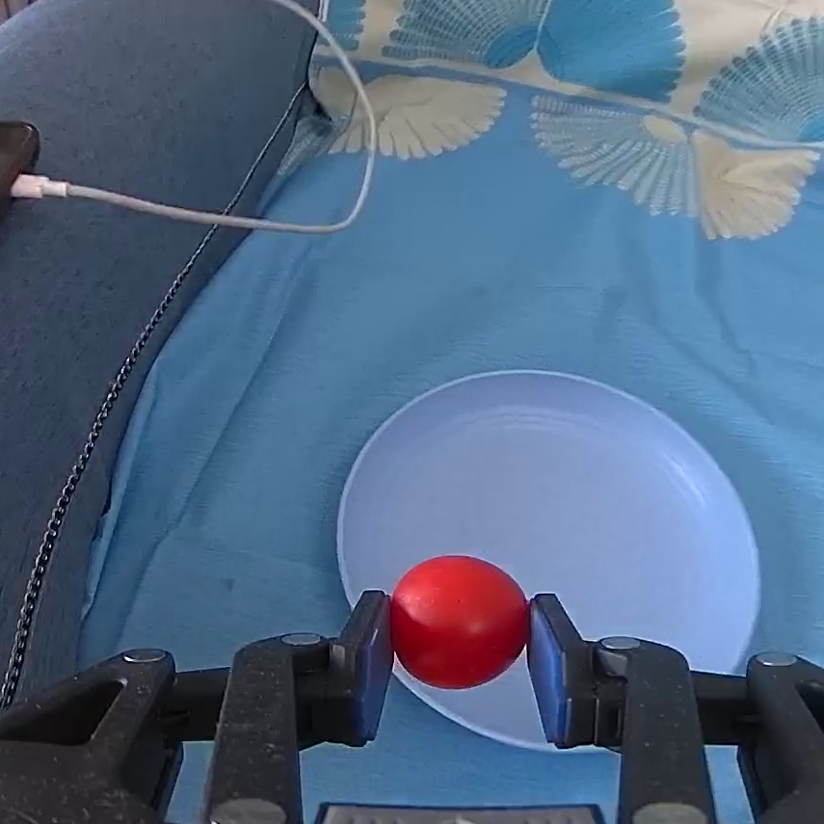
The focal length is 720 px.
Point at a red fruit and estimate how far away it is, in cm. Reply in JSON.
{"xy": [460, 616], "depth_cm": 14.5}
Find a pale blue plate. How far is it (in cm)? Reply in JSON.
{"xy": [561, 481], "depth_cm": 35.7}
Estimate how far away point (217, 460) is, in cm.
34.6
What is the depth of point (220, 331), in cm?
38.8
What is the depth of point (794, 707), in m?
0.077
